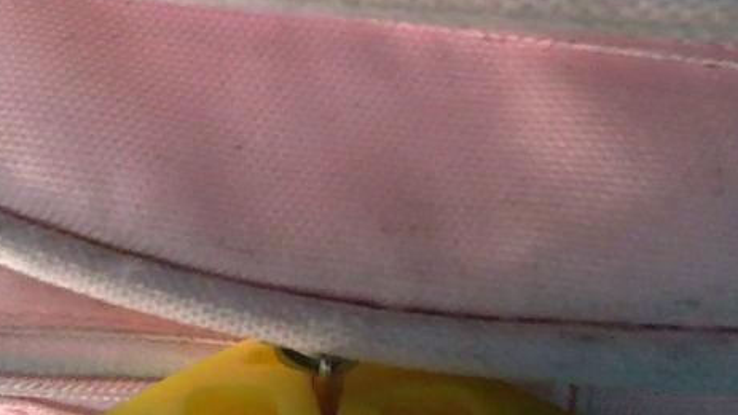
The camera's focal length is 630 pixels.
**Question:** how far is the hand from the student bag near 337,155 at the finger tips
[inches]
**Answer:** 1.5

